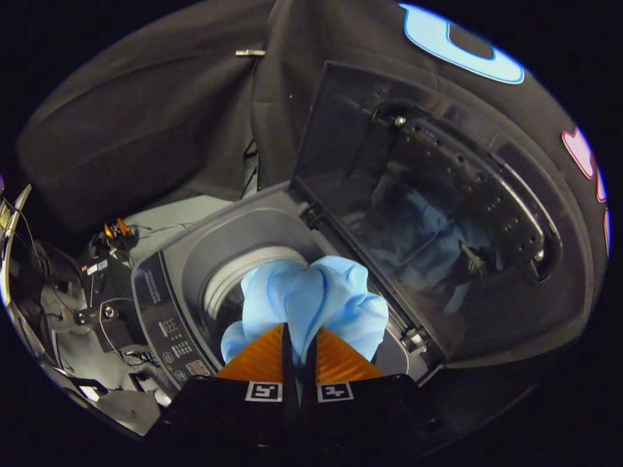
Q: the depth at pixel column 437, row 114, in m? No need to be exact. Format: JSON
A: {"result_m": 0.11}
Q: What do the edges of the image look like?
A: Dark, with a curved fisheye border
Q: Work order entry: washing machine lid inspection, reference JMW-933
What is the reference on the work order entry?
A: JMW-933
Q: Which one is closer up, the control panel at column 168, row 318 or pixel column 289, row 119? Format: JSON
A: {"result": "control panel at column 168, row 318"}
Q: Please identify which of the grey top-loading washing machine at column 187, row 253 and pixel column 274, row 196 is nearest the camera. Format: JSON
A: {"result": "grey top-loading washing machine at column 187, row 253"}
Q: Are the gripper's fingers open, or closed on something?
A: Closed on blue fabric
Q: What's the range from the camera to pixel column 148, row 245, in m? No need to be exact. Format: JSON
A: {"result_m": 0.88}
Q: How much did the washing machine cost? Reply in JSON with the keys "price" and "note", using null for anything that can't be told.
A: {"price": null, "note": "The price can't be told from the photo."}
